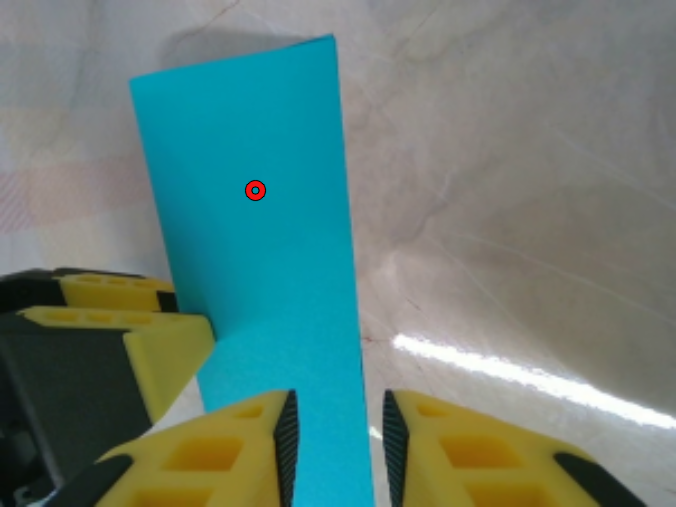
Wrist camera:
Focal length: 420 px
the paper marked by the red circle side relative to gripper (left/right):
left
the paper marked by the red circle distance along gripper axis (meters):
0.070
